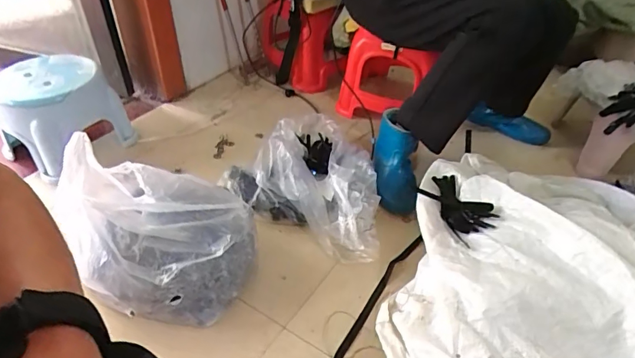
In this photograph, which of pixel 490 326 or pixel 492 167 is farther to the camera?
pixel 492 167

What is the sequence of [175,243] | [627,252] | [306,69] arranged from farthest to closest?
[306,69] → [175,243] → [627,252]

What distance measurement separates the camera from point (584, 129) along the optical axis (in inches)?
50.49

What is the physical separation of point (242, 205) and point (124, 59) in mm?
720

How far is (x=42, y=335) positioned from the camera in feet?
0.66

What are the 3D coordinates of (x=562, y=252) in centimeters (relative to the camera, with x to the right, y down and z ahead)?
(37.2, 11.1, 67.0)

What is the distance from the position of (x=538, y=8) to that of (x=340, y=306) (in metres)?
0.63

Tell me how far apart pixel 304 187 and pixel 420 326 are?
39.7cm

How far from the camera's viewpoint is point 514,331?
58.9 centimetres

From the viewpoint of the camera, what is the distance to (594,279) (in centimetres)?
63.1

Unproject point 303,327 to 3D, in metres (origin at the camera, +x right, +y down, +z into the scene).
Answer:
(-0.025, 0.261, 0.789)

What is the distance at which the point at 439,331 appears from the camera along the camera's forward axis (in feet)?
2.04

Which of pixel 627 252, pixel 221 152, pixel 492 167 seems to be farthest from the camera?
pixel 221 152

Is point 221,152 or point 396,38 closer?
point 396,38

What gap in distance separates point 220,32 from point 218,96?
0.21 metres

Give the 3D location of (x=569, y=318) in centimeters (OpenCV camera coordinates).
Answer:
(34.1, 18.9, 59.9)

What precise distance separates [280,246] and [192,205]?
8.99 inches

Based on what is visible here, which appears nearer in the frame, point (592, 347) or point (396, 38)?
point (592, 347)

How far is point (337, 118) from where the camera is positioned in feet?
4.42

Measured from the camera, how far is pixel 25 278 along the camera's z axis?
242 mm

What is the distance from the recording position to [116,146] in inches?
46.90

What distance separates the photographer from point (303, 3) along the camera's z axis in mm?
1299

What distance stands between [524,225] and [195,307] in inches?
22.33
